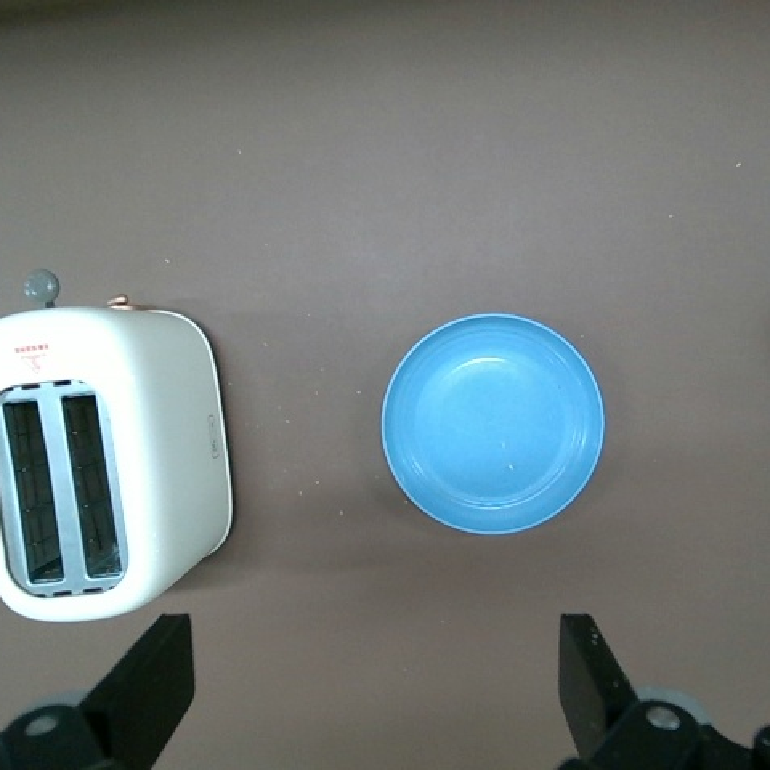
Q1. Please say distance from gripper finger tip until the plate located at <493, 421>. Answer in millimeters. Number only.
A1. 415

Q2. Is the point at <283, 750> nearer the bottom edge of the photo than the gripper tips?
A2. yes

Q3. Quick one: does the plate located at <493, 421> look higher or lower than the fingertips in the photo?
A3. higher

